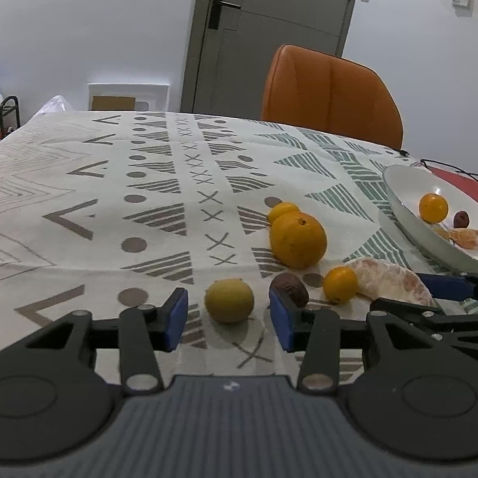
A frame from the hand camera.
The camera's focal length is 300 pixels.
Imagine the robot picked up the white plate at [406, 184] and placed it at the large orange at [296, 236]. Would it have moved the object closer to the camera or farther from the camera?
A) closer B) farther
A)
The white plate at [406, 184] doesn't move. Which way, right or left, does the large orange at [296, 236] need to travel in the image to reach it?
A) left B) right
B)
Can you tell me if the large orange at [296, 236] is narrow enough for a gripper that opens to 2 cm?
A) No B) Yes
A)
